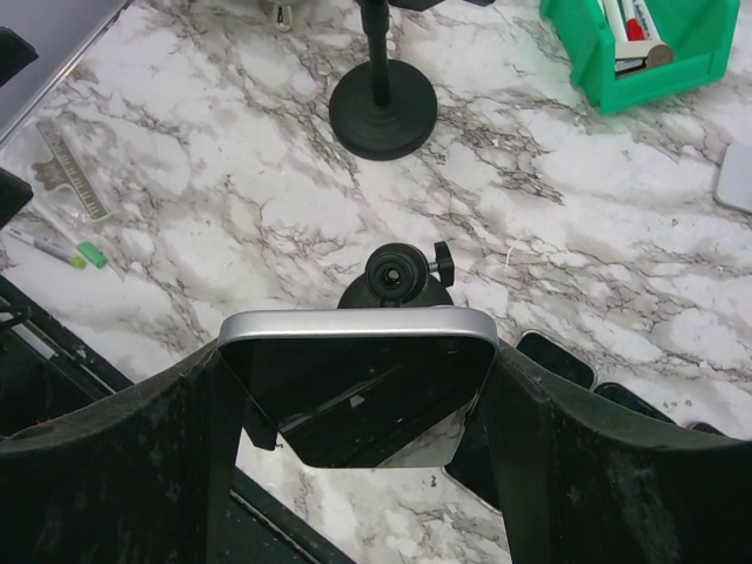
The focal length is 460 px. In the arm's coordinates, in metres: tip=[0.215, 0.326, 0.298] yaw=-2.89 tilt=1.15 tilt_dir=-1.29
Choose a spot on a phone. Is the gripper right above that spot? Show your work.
Phone: pixel (350, 384)
Where the gripper would land: (361, 345)
Gap right in the picture ~ -0.001 m
Gap up in the picture ~ -0.013 m
Picture right, in the arm's axes = (cos(yaw), sin(yaw)) = (cos(-2.89), sin(-2.89)) = (-0.969, -0.249)
Picture up, in the arm's axes = (-sin(yaw), cos(yaw)) = (0.249, -0.969)
Move = gap right * picture right + gap up * picture up = -0.001 * (-0.969, -0.249) + (-0.013) * (0.249, -0.969) = (-0.002, 0.013) m
Goal = tip + move = (0.215, 0.326) + (-0.002, 0.013) = (0.213, 0.339) m
Length of the move = sqrt((-0.002)**2 + 0.013**2) = 0.013 m
Lined up (within 0.02 m)? 0.013 < 0.02, so yes
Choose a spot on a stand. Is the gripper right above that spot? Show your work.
Stand: pixel (382, 105)
Where the gripper would land: (361, 345)
Gap right in the picture ~ -0.010 m (measured in the arm's xy plane; from this camera angle, the point appears right of the landing spot)
Gap up in the picture ~ 0.278 m
Picture right, in the arm's axes = (cos(yaw), sin(yaw)) = (cos(-2.89), sin(-2.89)) = (-0.969, -0.249)
Picture up, in the arm's axes = (-sin(yaw), cos(yaw)) = (0.249, -0.969)
Move = gap right * picture right + gap up * picture up = -0.010 * (-0.969, -0.249) + 0.278 * (0.249, -0.969) = (0.079, -0.267) m
Goal = tip + move = (0.215, 0.326) + (0.079, -0.267) = (0.294, 0.059) m
Length of the move = sqrt(0.079**2 + (-0.267)**2) = 0.278 m
Lined up (within 0.02 m)? 0.278 >= 0.02, so no
